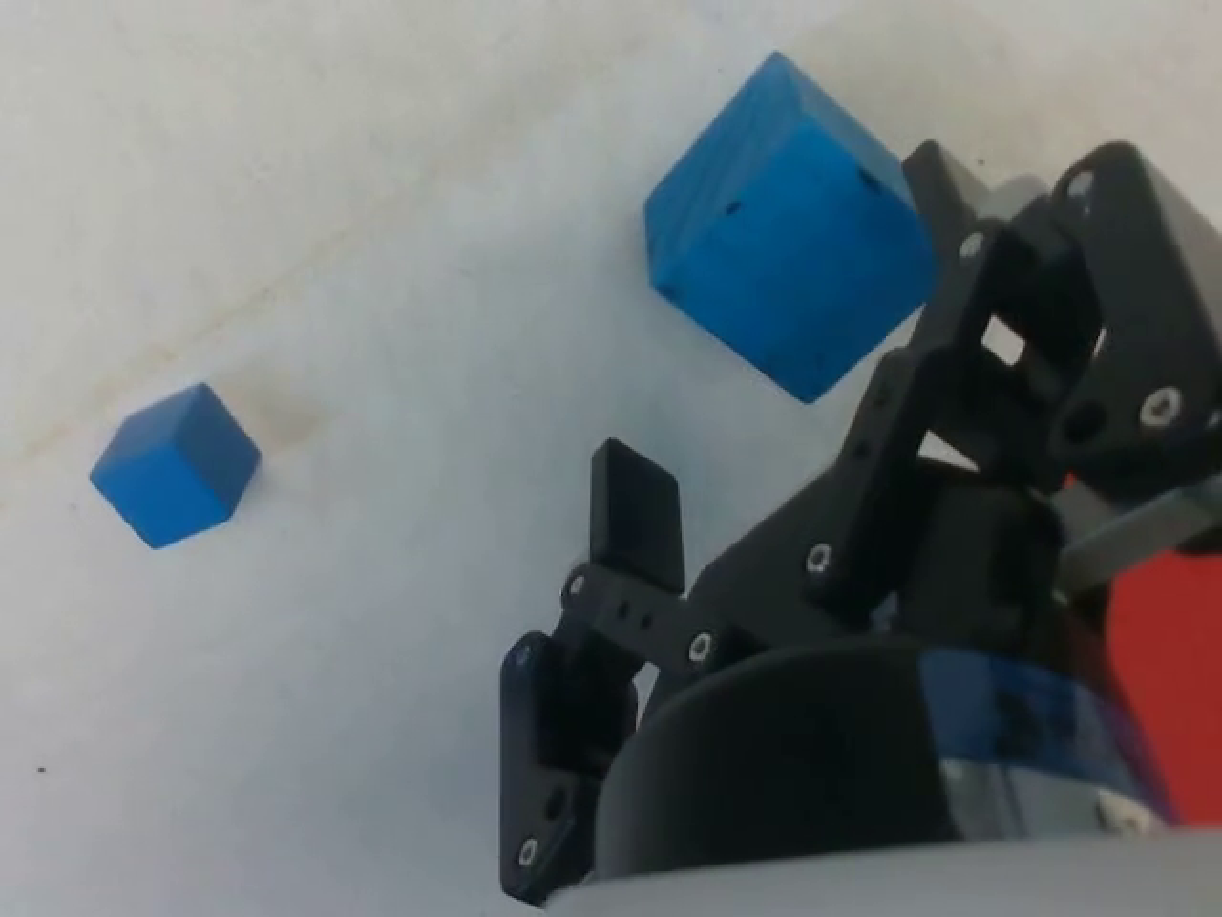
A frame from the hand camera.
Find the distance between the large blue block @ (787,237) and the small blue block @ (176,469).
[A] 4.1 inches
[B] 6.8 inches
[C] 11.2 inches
B
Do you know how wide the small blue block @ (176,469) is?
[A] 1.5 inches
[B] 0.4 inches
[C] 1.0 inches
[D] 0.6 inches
A
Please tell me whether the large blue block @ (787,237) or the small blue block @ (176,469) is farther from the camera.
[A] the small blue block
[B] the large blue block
A
